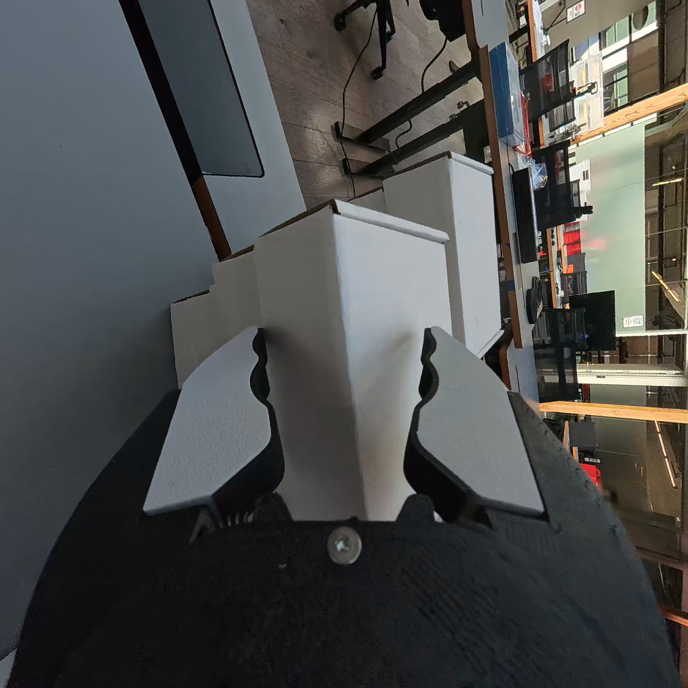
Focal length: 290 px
Q1. the depth at point 400,318? [inches]
A1. 5.3

Q2. Compute the norm of the vector from point 29,215 to point 361,120. [inches]
A2. 82.8

Q3. Work out how far point 544,71 is from point 168,189. [inches]
A3. 149.8

Q4. How far back from the lens is point 29,215? [inches]
A4. 9.1

Q5. How long would a straight line from point 27,575 to point 400,318 be? [inches]
A5. 13.5

